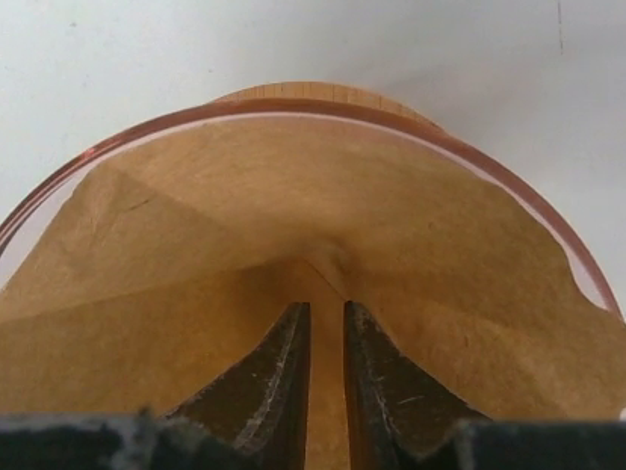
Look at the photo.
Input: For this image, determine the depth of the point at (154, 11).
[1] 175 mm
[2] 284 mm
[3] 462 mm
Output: 2
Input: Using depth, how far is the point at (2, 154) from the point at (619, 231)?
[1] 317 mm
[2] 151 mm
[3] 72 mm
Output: 1
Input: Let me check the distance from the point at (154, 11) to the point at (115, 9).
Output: 19 mm
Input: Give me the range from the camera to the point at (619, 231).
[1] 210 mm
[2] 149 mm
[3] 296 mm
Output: 3
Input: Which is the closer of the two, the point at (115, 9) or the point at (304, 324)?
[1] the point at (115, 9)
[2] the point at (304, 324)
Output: 2
